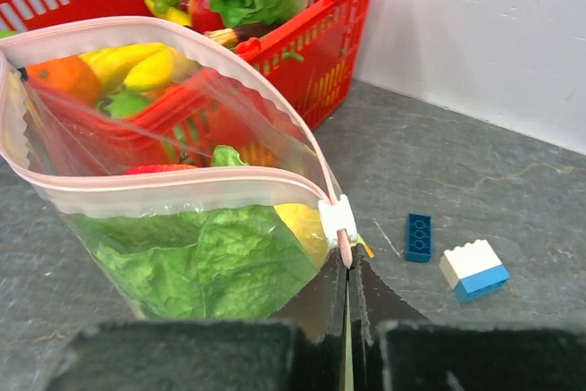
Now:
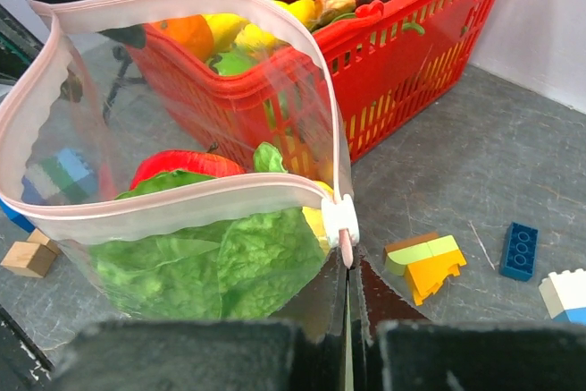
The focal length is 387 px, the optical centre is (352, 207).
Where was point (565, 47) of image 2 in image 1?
[431, 58]
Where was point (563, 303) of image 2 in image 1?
[457, 274]
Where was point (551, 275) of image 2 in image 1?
[445, 252]
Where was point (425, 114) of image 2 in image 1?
[322, 129]
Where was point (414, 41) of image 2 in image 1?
[295, 68]
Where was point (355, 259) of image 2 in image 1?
on the gripper
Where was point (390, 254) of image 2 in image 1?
hidden
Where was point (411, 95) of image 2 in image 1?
[304, 114]
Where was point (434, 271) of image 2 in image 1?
hidden
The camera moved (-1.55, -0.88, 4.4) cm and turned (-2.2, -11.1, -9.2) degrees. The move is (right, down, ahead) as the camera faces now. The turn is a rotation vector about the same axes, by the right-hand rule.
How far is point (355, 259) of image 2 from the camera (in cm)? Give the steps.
Match in image 1: it moves with the camera, so can't triangulate
Depth by eye ≈ 12.4 cm
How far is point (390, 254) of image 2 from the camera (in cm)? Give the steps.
Match in image 1: hidden, so can't triangulate
Depth by eye ≈ 42.7 cm
